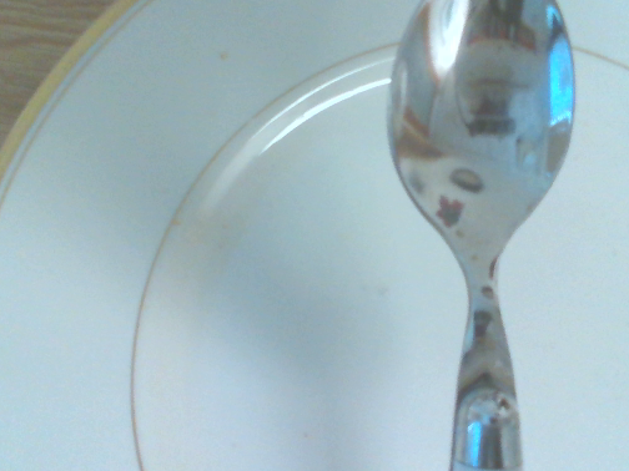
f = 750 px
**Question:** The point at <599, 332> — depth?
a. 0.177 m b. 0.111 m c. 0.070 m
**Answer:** a

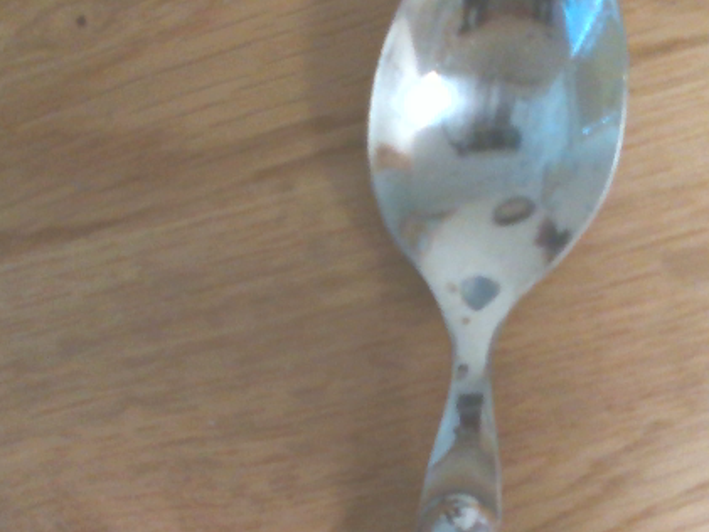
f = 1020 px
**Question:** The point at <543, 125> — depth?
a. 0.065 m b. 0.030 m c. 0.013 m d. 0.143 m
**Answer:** d

